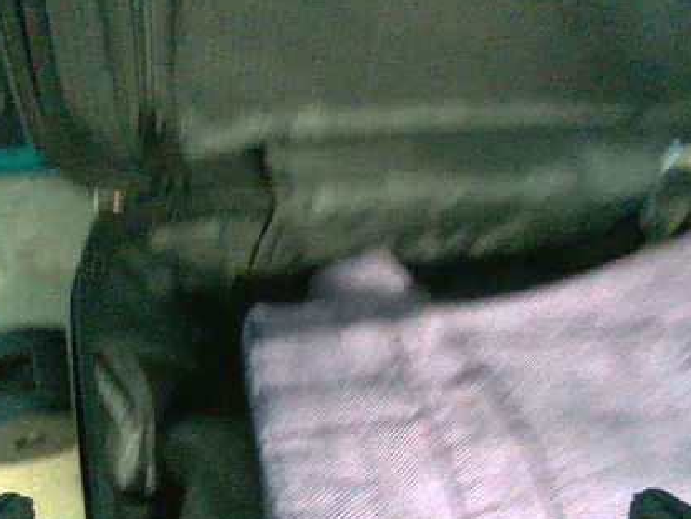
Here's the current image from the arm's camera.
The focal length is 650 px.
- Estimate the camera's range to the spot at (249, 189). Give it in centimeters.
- 25.1 centimeters
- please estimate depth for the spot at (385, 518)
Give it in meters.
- 0.191 meters
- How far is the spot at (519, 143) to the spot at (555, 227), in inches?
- 2.5 inches
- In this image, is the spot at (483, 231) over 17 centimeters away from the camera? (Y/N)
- Y
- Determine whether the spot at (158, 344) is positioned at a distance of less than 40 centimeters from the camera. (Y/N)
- Y
